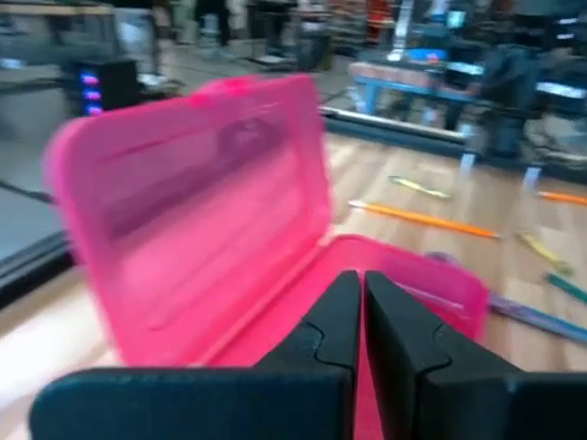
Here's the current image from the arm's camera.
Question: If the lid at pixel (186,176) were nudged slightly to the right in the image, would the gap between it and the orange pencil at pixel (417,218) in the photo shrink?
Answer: Yes.

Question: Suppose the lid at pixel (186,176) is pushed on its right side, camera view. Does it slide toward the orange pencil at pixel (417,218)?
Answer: No.

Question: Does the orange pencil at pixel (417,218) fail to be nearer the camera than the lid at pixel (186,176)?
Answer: Yes.

